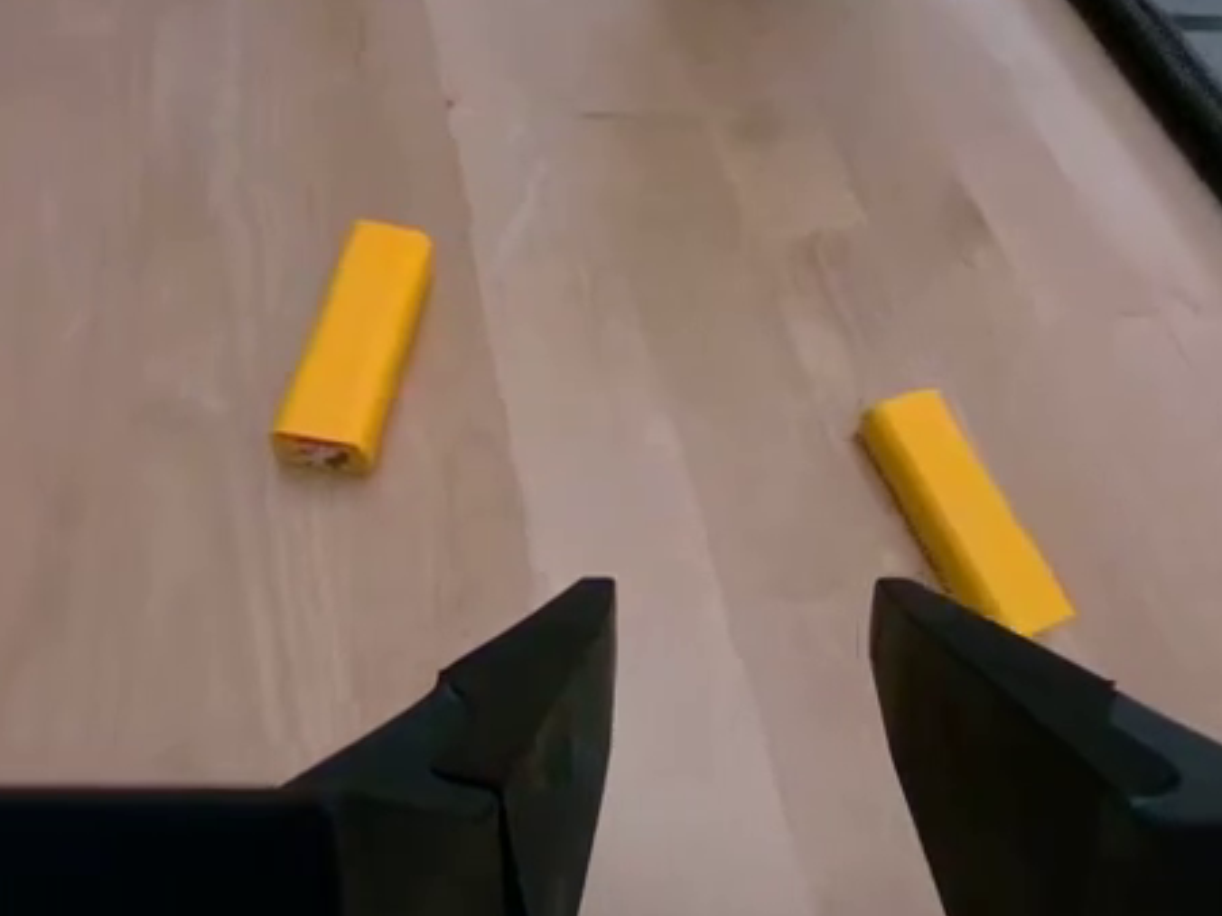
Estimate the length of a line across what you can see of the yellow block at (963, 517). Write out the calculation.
Physical size ~ 2.6 cm
Edges: (924, 543), (1001, 494)
Size in the image = sqrt((1001 - 924)**2 + (543 - 494)**2) = 91 px
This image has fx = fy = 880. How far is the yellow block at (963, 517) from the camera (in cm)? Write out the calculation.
Distance = focal length * physical size / size in the image = 880 * 2.6 / 91 = 25.1 cm
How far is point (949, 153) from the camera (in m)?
0.34
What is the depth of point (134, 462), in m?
0.22
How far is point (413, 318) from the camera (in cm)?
24.8
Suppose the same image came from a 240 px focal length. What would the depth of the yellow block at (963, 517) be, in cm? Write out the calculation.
Distance = focal length * physical size / size in the image = 240 * 2.6 / 91 = 6.9 cm
